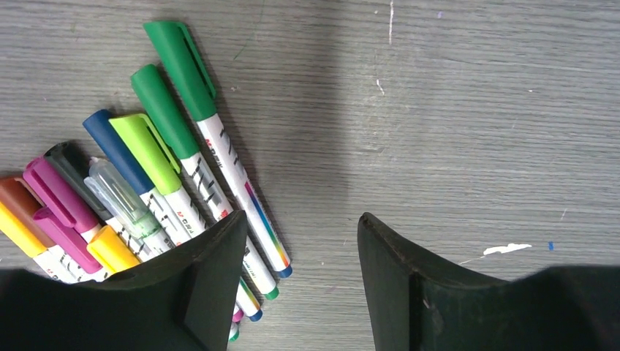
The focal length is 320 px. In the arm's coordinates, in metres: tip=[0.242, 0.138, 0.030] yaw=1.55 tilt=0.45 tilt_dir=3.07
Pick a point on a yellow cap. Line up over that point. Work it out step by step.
Yellow cap: pixel (106, 248)
Spot straight below the gripper: (299, 196)
Error right in the image ~ -0.099 m
Error up in the image ~ -0.020 m
Image right, in the arm's axes = (cos(yaw), sin(yaw)) = (cos(1.55), sin(1.55)) = (0.021, 1.000)
Image up, in the arm's axes = (-sin(yaw), cos(yaw)) = (-1.000, 0.021)
Move = error right * image right + error up * image up = -0.099 * (0.021, 1.000) + (-0.020) * (-1.000, 0.021) = (0.018, -0.099) m
New position = tip + move = (0.242, 0.138) + (0.018, -0.099) = (0.260, 0.039) m
Length of the move = sqrt(0.018**2 + (-0.099)**2) = 0.101 m
Lined up to begin with (within 0.02 m)? 0.101 >= 0.02, so no
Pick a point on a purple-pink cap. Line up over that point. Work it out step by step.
Purple-pink cap: pixel (46, 182)
Spot straight below the gripper: (299, 196)
Error right in the image ~ -0.118 m
Error up in the image ~ 0.017 m
Image right, in the arm's axes = (cos(yaw), sin(yaw)) = (cos(1.55), sin(1.55)) = (0.021, 1.000)
Image up, in the arm's axes = (-sin(yaw), cos(yaw)) = (-1.000, 0.021)
Move = error right * image right + error up * image up = -0.118 * (0.021, 1.000) + 0.017 * (-1.000, 0.021) = (-0.019, -0.118) m
New position = tip + move = (0.242, 0.138) + (-0.019, -0.118) = (0.223, 0.020) m
Length of the move = sqrt((-0.019)**2 + (-0.118)**2) = 0.120 m
Lined up to begin with (within 0.02 m)? 0.120 >= 0.02, so no
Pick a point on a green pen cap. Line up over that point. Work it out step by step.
Green pen cap: pixel (149, 88)
Spot straight below the gripper: (299, 196)
Error right in the image ~ -0.062 m
Error up in the image ~ 0.059 m
Image right, in the arm's axes = (cos(yaw), sin(yaw)) = (cos(1.55), sin(1.55)) = (0.021, 1.000)
Image up, in the arm's axes = (-sin(yaw), cos(yaw)) = (-1.000, 0.021)
Move = error right * image right + error up * image up = -0.062 * (0.021, 1.000) + 0.059 * (-1.000, 0.021) = (-0.060, -0.061) m
New position = tip + move = (0.242, 0.138) + (-0.060, -0.061) = (0.182, 0.077) m
Length of the move = sqrt((-0.060)**2 + (-0.061)**2) = 0.086 m
Lined up to begin with (within 0.02 m)? 0.086 >= 0.02, so no
